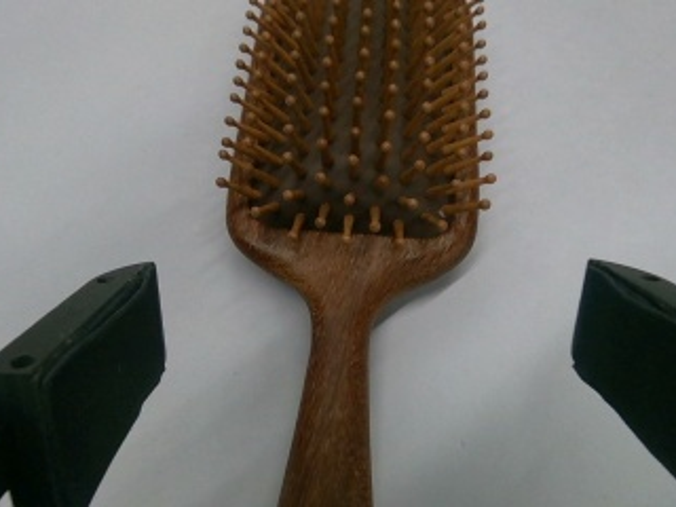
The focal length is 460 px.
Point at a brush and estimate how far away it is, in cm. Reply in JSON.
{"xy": [353, 182], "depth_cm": 13.6}
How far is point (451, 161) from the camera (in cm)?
12.9
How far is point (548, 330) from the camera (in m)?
0.146
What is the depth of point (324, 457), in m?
0.118
